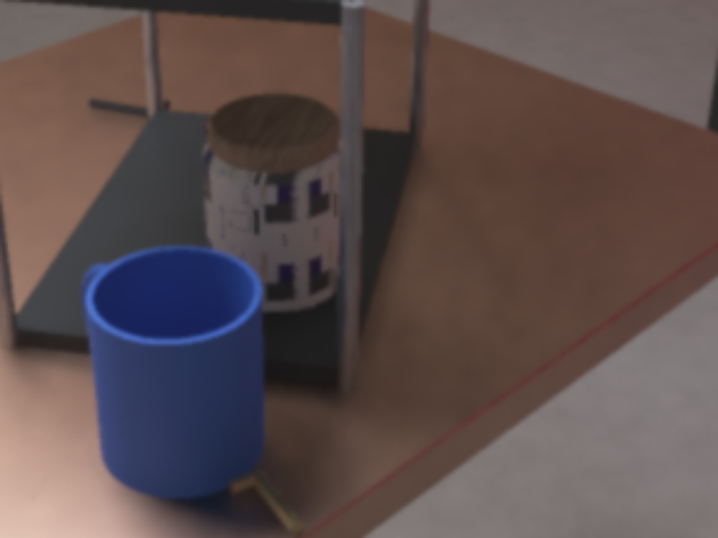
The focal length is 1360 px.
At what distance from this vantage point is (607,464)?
2.085m

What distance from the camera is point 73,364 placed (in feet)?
2.511

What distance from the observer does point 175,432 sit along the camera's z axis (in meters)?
0.654

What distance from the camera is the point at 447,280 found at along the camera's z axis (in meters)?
0.846

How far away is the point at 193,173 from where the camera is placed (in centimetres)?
93.0

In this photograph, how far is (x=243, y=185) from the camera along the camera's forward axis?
2.427 ft
